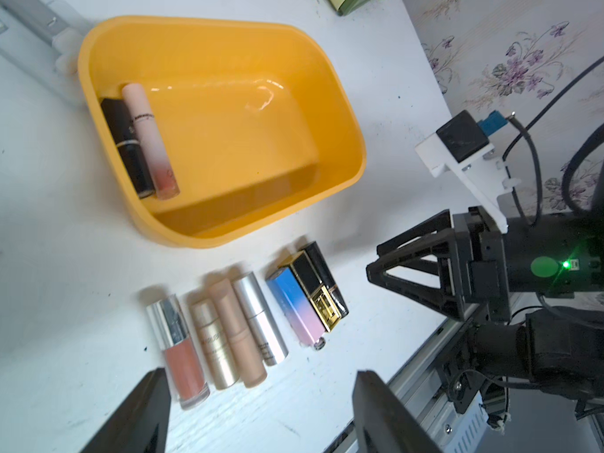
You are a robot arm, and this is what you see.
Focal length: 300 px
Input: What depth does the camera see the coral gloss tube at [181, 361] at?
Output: 207 mm
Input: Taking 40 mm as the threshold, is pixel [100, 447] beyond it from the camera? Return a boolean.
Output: true
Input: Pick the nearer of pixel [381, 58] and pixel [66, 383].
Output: pixel [66, 383]
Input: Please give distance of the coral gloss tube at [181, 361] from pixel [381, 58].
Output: 536 mm
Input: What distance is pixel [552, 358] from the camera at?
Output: 379 mm
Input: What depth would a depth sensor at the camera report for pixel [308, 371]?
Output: 292 mm
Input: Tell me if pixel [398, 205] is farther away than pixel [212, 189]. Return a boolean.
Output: true
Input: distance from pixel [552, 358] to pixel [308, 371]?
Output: 296 mm
